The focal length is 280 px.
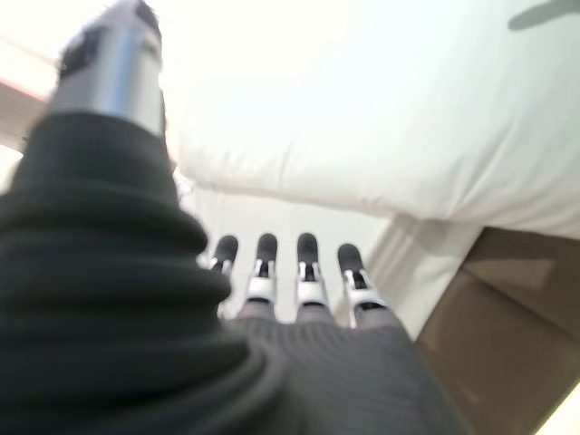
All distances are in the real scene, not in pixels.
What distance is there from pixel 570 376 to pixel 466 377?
11.4 centimetres

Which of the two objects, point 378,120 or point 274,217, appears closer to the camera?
point 378,120

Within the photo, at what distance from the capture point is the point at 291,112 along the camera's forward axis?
54.9 cm

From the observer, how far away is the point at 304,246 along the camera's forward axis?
163 millimetres

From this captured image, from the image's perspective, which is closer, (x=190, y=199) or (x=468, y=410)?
(x=468, y=410)

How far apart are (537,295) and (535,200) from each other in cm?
16.8

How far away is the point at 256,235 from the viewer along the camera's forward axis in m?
0.656

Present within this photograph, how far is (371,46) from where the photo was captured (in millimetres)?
447

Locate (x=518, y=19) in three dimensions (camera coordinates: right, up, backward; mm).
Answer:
(273, 199, -321)

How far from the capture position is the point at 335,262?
46.2cm

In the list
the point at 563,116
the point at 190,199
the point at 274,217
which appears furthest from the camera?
the point at 190,199

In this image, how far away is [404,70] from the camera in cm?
39.3

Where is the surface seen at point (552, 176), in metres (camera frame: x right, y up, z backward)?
(0.284, 0.024, -0.294)

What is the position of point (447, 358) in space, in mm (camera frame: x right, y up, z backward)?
(264, -238, -435)

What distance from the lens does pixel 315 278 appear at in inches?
5.54

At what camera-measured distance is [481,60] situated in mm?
333

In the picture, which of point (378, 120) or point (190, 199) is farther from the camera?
point (190, 199)

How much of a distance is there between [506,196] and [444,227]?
13.2 centimetres

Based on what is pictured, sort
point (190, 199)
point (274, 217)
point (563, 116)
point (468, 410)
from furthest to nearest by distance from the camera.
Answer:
point (190, 199) > point (274, 217) > point (468, 410) > point (563, 116)

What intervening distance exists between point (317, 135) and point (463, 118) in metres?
0.203

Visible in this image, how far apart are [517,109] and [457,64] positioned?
0.285ft

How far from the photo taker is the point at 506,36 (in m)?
0.324

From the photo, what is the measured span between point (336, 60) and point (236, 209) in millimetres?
444
